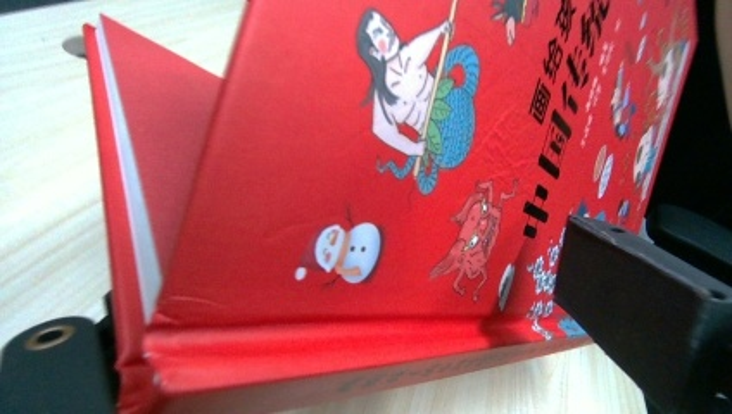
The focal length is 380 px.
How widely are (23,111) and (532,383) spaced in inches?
15.35

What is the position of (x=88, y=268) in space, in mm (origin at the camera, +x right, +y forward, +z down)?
(-149, 201, 34)

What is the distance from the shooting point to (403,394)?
0.20 m

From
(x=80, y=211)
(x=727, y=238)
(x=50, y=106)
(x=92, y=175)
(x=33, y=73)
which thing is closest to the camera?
(x=80, y=211)

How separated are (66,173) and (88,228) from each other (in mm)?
53

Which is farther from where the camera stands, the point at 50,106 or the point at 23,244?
the point at 50,106

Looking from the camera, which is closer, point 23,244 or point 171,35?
point 23,244

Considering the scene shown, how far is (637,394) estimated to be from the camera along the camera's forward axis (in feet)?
0.80

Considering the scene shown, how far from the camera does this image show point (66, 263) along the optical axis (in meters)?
0.20

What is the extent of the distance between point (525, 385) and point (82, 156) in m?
0.32

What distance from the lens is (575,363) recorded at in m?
0.24

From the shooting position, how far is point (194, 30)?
1.411 feet

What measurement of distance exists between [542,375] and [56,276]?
0.28 m

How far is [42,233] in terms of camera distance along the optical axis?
0.680 ft

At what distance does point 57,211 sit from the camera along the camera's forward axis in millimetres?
220

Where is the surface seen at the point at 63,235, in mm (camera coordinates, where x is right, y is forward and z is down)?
(-171, 210, 17)

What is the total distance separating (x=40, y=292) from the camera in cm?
18.6

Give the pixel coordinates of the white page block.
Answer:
(130, 197)
